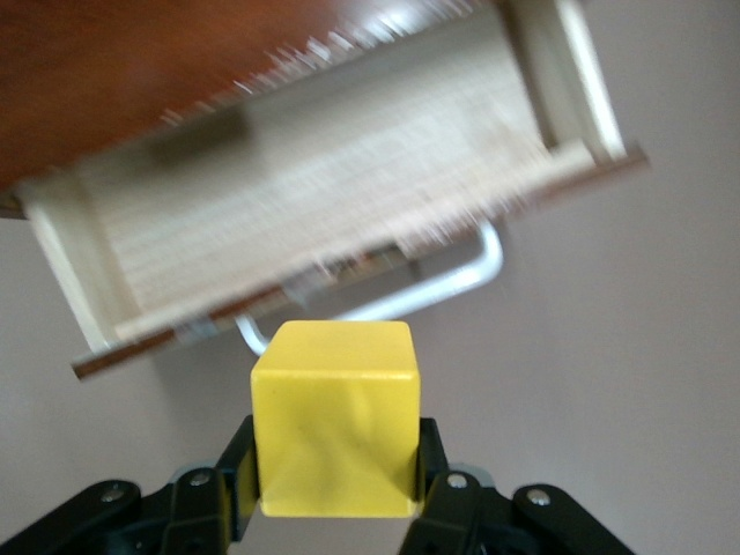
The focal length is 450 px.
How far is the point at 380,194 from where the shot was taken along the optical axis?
11.79 inches

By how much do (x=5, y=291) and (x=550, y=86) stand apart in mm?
484

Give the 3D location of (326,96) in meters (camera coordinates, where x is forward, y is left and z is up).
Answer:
(0.293, 0.030, 0.120)

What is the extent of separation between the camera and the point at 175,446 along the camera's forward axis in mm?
424

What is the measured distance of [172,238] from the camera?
0.295 metres

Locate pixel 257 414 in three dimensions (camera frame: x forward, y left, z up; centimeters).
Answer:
(13.3, 3.5, -4.0)

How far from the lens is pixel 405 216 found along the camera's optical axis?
301mm

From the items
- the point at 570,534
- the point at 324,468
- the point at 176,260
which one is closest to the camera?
the point at 570,534

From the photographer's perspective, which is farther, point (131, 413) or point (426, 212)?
point (131, 413)

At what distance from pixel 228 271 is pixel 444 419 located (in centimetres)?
25.8

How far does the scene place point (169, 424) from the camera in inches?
16.61

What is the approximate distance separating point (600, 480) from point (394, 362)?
42.0 cm

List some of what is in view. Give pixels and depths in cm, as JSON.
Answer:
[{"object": "pale tray", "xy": [325, 192], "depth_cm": 29.7}, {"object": "block", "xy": [334, 416], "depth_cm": 13.3}]

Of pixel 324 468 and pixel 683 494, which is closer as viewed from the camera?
pixel 324 468

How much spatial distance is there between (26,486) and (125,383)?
0.447 ft

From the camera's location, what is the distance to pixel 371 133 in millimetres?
296

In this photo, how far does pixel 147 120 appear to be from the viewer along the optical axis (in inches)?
8.04

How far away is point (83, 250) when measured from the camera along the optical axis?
0.264 meters
